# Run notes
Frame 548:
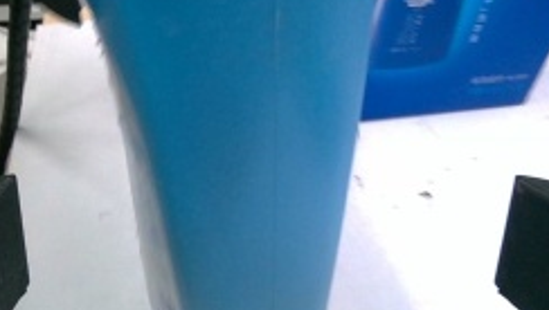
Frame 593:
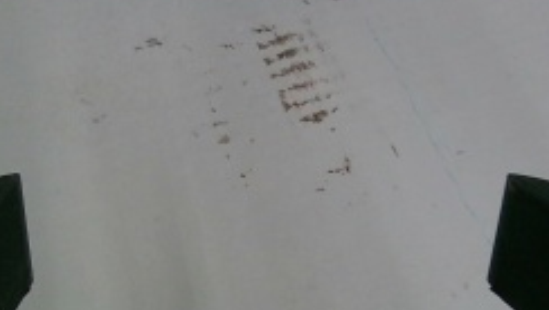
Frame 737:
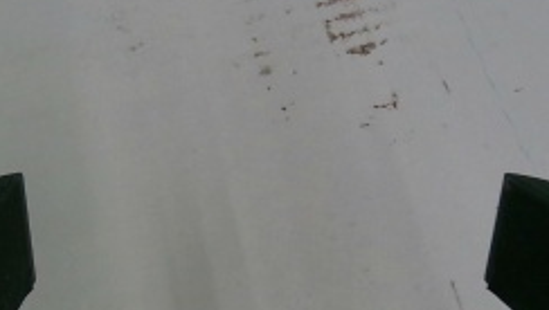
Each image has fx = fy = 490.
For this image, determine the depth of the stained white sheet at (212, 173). 9.1 inches
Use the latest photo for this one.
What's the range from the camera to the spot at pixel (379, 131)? 10.0 inches
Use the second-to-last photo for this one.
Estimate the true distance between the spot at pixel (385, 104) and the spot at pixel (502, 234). 8.0 inches
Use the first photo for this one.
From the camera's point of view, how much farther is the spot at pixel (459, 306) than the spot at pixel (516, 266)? 6.2 inches
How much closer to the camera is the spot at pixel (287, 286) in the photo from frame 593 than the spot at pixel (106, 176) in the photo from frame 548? 2.6 inches
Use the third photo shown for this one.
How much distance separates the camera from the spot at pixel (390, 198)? 9.5 inches
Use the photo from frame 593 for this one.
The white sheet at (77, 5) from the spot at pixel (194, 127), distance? 4.2 inches
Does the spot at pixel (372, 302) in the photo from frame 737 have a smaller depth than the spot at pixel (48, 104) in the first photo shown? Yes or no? yes
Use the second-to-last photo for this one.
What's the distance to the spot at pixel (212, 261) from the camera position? 9.1 inches
